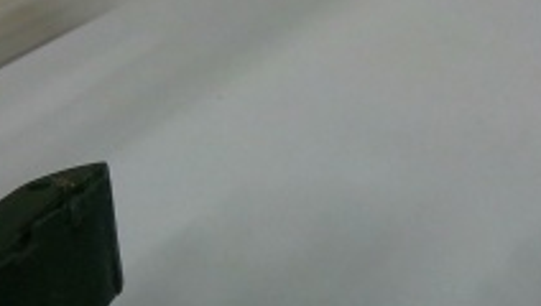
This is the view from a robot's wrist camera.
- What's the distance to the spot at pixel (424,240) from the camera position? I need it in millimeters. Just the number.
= 153
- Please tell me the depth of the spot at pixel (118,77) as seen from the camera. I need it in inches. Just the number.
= 8.0
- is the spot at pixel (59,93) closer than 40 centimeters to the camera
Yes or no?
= yes
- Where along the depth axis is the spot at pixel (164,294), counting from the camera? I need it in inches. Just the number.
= 5.9
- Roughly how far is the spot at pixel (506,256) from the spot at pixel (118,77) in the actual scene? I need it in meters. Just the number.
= 0.143
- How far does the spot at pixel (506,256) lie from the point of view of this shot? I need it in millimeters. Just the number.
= 148
